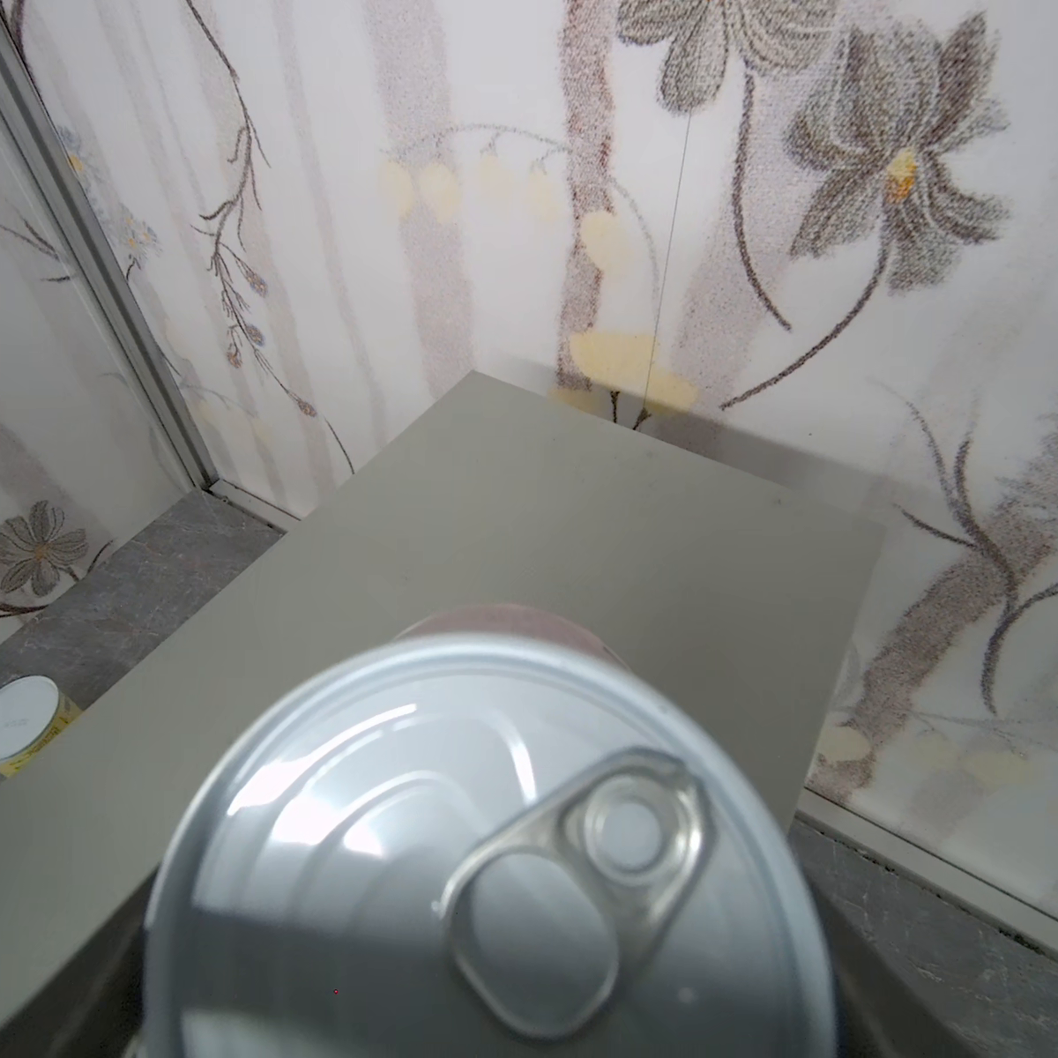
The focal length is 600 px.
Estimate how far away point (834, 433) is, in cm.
34.9
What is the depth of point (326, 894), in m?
0.067
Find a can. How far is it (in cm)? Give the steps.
Position in the image: (479, 857)
Opposite edges: (170, 845), (786, 845)
Span in the image = 786 - 170 = 616 px
Physical span ≈ 6.9 cm
Distance = focal length · physical span / span in the image = 600 · 6.9 / 616 = 6.7 cm
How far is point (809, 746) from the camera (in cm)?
18.6
